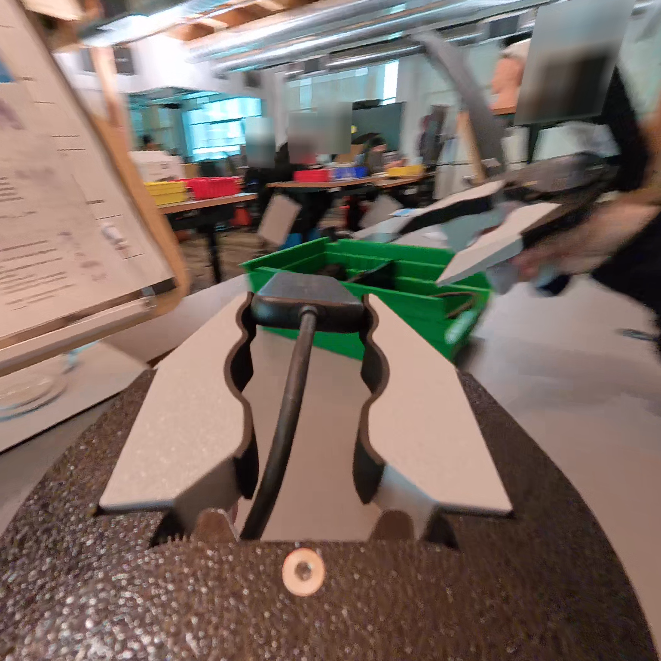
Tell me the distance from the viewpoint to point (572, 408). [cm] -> Somewhere near 35.8 centimeters.
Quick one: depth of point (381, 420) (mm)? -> 80 millimeters or so.
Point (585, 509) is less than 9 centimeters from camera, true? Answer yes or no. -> yes
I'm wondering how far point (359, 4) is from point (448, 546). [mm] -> Around 6746 millimeters, point to point.
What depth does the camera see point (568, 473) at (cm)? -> I'd say 28.4 centimeters.
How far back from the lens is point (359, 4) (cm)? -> Approximately 497.4 centimeters.
